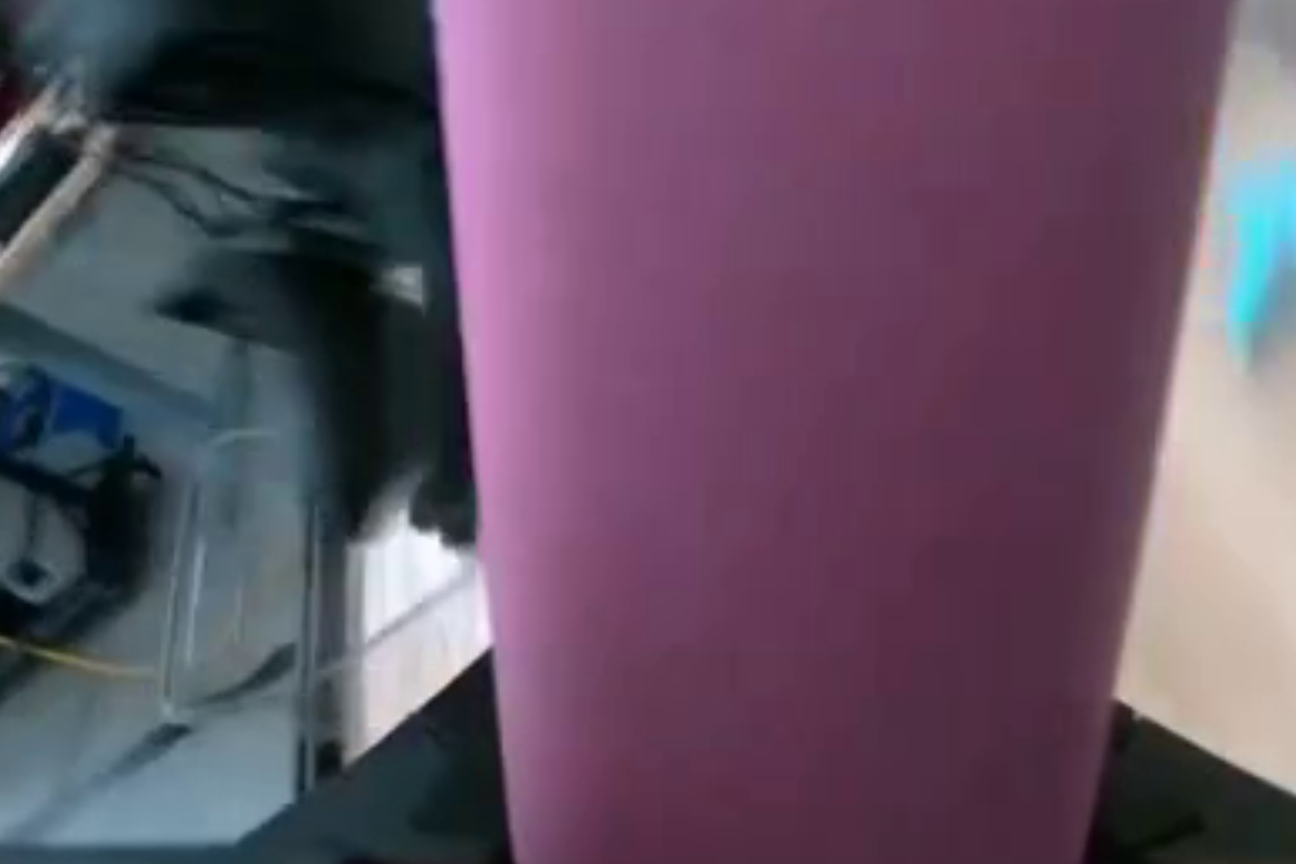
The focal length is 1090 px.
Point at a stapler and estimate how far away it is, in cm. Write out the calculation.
Pixel: (822, 795)
Opposite edges: (477, 442), (1157, 442)
Size in pixels = 1157 − 477 = 680 px
Physical size ≈ 3.4 cm
Depth = focal length × physical size ÷ size in pixels = 1090 × 3.4 ÷ 680 = 5.5 cm
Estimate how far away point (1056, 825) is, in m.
0.059
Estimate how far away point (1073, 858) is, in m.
0.063
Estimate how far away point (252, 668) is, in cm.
247.7
